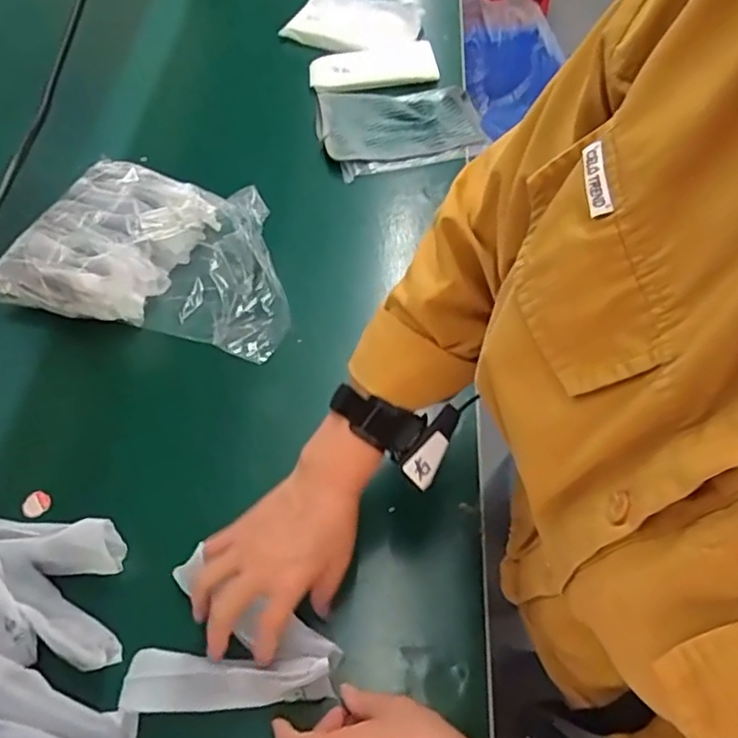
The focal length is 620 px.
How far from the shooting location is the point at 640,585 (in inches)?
8.96

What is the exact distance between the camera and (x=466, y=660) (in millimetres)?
498

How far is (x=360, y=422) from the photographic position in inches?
17.88

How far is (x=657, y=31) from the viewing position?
0.237 meters

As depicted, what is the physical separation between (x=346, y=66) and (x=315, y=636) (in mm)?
792

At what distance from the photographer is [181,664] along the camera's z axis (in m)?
0.478

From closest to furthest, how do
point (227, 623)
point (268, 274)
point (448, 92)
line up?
1. point (227, 623)
2. point (268, 274)
3. point (448, 92)

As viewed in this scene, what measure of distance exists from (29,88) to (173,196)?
1090 mm

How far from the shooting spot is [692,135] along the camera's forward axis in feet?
0.715

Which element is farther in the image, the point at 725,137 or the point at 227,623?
the point at 227,623

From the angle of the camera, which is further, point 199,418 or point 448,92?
point 448,92

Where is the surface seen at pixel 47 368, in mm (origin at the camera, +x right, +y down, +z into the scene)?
(-341, 0, 656)

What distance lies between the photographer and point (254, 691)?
1.504 ft

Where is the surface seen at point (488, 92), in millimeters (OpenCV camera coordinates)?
(393, -909, 2033)

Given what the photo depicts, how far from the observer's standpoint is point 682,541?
21.5 centimetres

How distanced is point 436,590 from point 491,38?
1.895 metres

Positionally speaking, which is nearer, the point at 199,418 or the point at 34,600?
the point at 34,600

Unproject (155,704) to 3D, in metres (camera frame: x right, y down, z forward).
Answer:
(-0.159, 0.249, 0.459)

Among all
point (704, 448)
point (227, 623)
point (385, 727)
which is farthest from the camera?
point (227, 623)

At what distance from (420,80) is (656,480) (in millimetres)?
832

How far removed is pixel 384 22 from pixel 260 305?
57.7 cm

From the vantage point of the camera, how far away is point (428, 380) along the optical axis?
1.489ft

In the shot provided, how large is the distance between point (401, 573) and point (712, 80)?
17.44 inches
